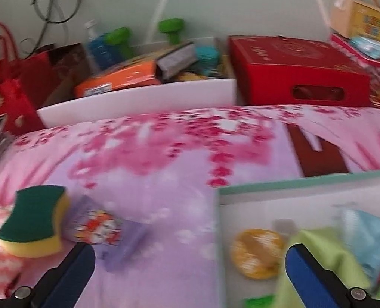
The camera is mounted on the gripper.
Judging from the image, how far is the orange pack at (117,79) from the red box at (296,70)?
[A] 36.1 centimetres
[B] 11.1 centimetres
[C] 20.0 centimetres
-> [A] 36.1 centimetres
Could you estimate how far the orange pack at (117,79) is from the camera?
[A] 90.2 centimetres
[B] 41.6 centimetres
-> [B] 41.6 centimetres
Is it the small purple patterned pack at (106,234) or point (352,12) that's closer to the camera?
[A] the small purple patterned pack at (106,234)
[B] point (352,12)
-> [A] the small purple patterned pack at (106,234)
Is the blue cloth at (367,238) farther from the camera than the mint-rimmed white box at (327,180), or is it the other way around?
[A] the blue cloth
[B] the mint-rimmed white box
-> [B] the mint-rimmed white box
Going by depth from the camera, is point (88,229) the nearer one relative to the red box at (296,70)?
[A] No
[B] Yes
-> [B] Yes
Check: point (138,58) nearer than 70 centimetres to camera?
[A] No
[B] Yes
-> [B] Yes
